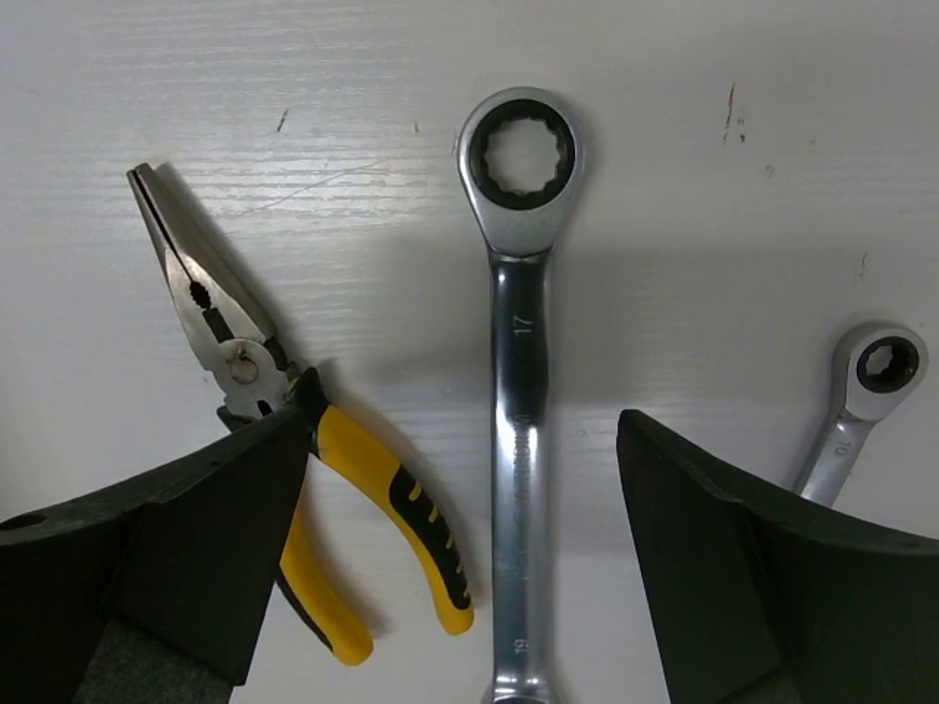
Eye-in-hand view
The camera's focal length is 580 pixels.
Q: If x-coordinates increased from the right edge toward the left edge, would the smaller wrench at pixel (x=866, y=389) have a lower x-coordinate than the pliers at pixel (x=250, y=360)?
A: yes
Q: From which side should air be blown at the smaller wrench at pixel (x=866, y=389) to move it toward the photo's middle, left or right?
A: right
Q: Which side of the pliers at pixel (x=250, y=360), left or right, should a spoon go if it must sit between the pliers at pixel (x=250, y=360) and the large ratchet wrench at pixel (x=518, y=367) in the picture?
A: right
